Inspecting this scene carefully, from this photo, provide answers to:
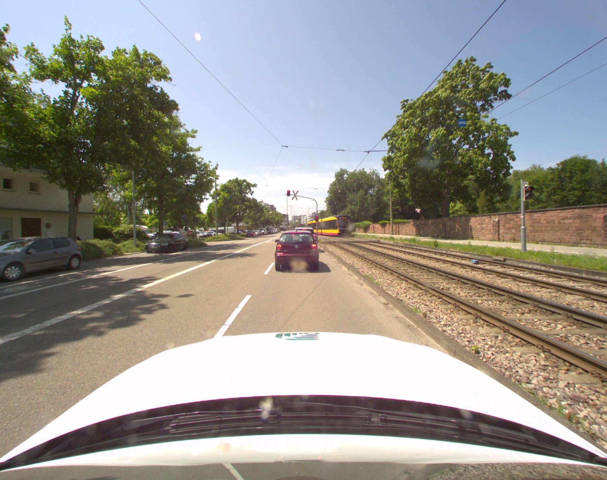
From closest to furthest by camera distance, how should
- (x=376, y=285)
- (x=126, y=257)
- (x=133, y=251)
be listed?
1. (x=376, y=285)
2. (x=126, y=257)
3. (x=133, y=251)

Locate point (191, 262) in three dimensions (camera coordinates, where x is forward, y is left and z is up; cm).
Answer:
(1262, 525, -103)

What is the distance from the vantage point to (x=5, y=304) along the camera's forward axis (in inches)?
233

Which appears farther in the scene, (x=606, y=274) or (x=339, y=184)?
(x=339, y=184)

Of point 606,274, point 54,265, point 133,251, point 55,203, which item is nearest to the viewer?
point 606,274

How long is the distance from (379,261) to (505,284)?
19.0 ft

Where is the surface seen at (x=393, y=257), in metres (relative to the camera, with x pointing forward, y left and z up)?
(13.97, -4.48, -0.83)

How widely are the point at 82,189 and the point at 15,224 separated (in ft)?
29.9

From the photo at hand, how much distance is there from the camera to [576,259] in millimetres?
9424

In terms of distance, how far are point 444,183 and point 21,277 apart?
95.6ft

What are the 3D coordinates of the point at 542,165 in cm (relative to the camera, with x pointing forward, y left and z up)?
(7736, -6555, 2043)

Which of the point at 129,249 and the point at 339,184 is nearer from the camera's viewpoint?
the point at 129,249

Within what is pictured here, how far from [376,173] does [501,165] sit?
53.4 m

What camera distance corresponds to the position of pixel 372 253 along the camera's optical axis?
17099 mm

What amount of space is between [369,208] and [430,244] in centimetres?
5332

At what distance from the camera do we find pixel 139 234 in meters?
27.0

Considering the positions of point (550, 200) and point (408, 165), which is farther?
point (550, 200)

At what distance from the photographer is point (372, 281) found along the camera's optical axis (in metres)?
7.52

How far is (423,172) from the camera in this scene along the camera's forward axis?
24753 mm

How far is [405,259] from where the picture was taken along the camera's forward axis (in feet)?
40.8

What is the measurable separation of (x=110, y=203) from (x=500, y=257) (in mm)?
35800

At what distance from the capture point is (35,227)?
19870mm

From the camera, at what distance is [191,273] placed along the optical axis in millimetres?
9367
